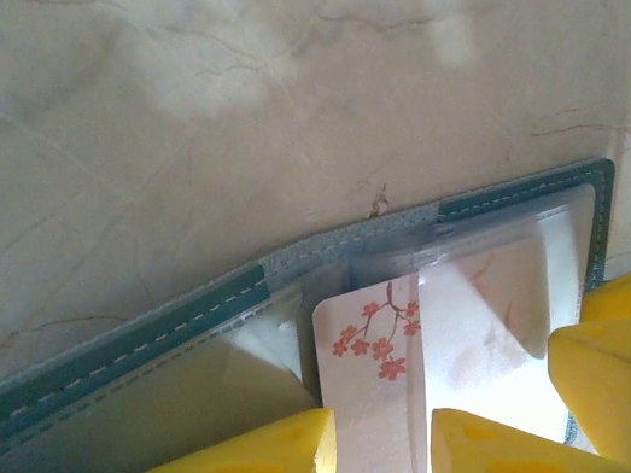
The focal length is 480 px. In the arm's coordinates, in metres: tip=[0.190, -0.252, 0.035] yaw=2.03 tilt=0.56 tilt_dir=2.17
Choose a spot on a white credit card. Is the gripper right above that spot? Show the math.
White credit card: at (375, 355)
Going straight down, the gripper lands at: (366, 414)
Offset right in the picture ≈ 0.002 m
Offset up in the picture ≈ 0.013 m
Picture right, in the arm's axes = (cos(yaw), sin(yaw)) = (cos(2.03), sin(2.03)) = (-0.443, 0.896)
Picture up, in the arm's axes = (-sin(yaw), cos(yaw)) = (-0.896, -0.443)
Move = offset right * picture right + offset up * picture up = 0.002 * (-0.443, 0.896) + 0.013 * (-0.896, -0.443) = (-0.013, -0.004) m
Target = tip + move = (0.190, -0.252) + (-0.013, -0.004) = (0.177, -0.256) m
Length of the move = sqrt((-0.013)^2 + (-0.004)^2) = 0.014 m
Lined up (within 0.02 m)? 0.014 < 0.02, so yes
